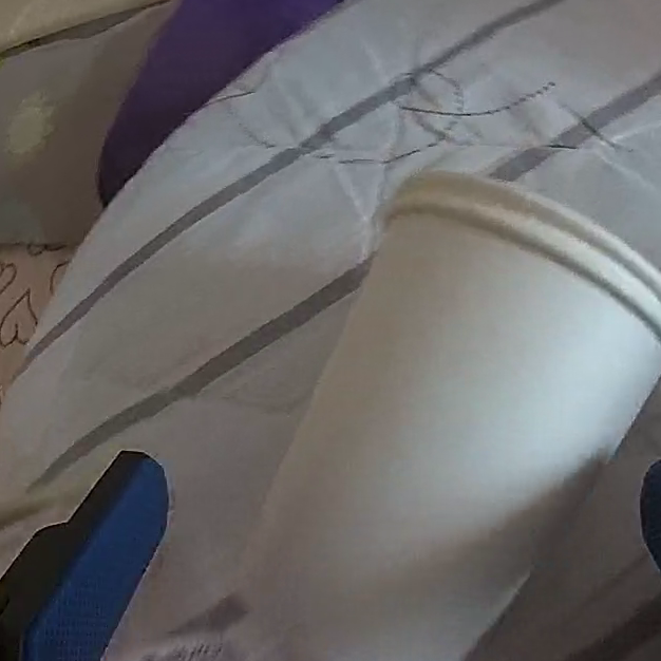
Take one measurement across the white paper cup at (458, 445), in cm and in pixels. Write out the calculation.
Real span ≈ 5.4 cm
Endpoints: (331, 356), (562, 518)
Span in pixels = √((562 − 331)² + (518 − 356)²) = 282 px
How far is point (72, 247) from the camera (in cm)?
85.1
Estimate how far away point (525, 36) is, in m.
0.228
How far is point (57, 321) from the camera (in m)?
0.224
